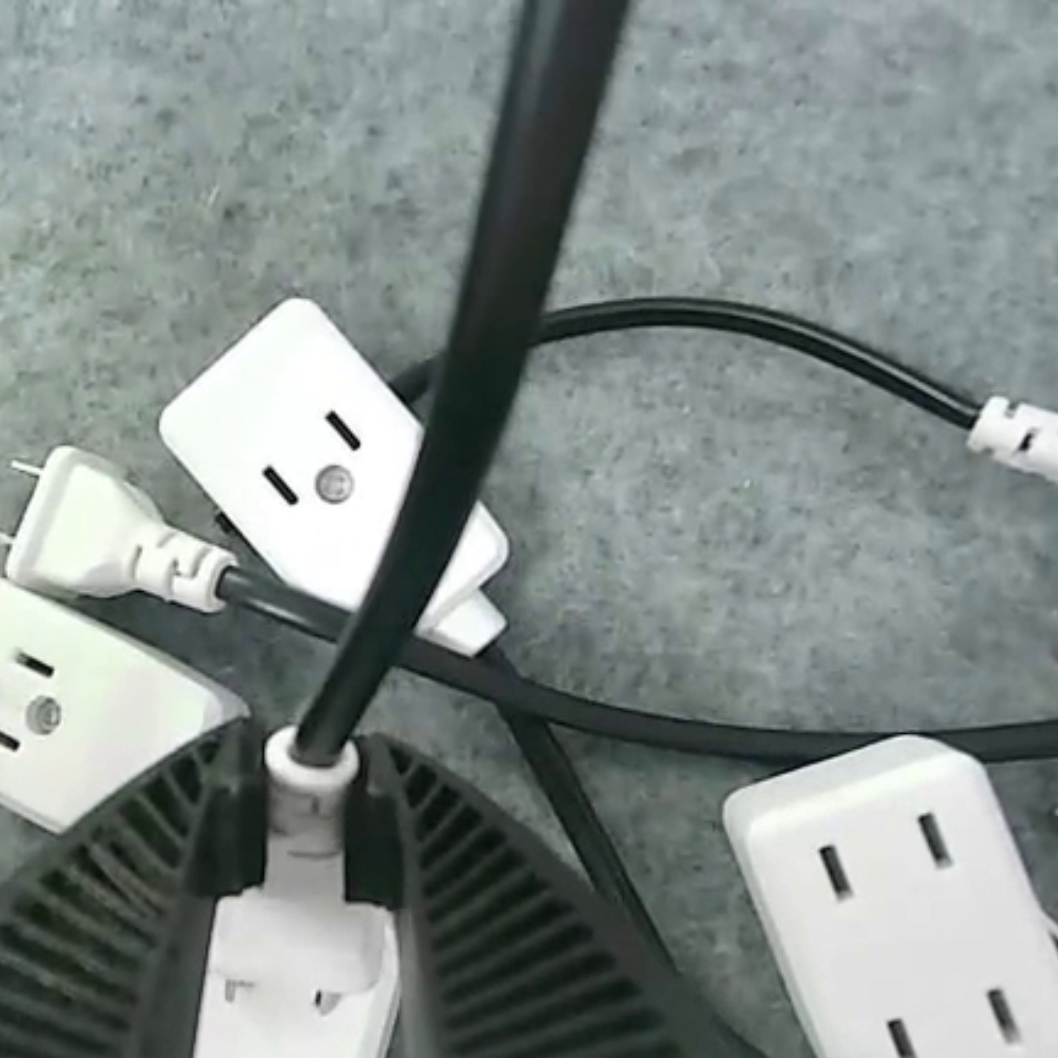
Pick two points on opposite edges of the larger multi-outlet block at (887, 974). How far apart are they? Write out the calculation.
Physical span ≈ 3.1 cm
Edges: (796, 1010), (1043, 915)
Apparent span = √((1043 − 796)² + (1010 − 915)²) = 265 px
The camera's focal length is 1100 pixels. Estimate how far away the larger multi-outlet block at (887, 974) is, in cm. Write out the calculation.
Depth = focal length × physical span ÷ apparent span = 1100 × 3.1 ÷ 265 = 12.9 cm
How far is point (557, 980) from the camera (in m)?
0.090
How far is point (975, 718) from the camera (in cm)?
15.7
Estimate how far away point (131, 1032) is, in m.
0.085
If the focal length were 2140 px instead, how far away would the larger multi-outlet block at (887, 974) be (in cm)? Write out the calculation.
Depth = focal length × physical span ÷ apparent span = 2140 × 3.1 ÷ 265 = 25.0 cm
